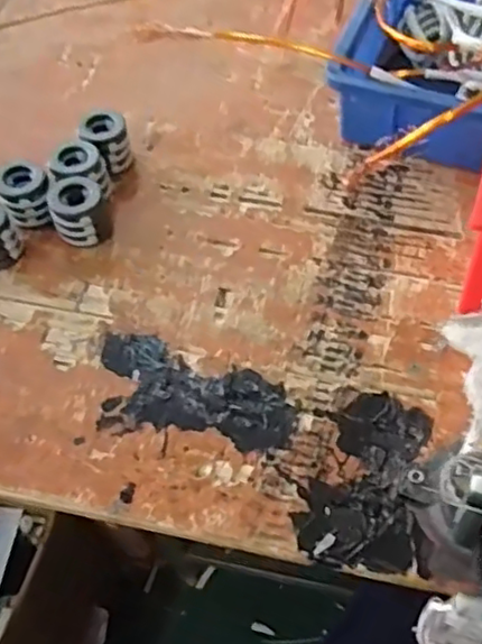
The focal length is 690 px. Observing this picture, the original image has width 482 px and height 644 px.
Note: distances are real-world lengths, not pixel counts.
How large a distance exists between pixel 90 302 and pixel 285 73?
377 mm

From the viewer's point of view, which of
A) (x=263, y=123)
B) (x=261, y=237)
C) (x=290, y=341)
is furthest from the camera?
(x=263, y=123)

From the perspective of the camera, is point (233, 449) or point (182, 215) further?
point (182, 215)

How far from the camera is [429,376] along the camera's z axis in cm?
57.4

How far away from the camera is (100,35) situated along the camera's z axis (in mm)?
898

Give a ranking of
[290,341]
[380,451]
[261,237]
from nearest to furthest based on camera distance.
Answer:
[380,451], [290,341], [261,237]

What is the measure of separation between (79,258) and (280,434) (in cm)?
26.1

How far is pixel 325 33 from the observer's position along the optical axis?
875mm

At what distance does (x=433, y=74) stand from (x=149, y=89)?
314 millimetres

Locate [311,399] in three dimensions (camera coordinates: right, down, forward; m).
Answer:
(0.059, 0.066, 0.564)

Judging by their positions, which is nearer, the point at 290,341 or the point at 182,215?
the point at 290,341

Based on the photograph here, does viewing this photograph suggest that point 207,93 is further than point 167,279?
Yes

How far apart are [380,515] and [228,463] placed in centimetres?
12.5

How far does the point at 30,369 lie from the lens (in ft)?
1.984

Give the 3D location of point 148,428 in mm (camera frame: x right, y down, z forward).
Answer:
(-72, 88, 559)

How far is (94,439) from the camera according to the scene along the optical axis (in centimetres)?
55.7

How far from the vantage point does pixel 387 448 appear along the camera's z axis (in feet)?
1.747

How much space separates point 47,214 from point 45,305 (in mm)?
99

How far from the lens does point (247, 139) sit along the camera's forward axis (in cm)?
76.8

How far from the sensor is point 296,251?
669 mm

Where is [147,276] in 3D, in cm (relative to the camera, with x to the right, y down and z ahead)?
(-8.2, -3.6, 65.9)

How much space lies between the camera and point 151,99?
82.5 centimetres

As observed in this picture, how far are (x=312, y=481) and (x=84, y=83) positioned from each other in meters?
0.554
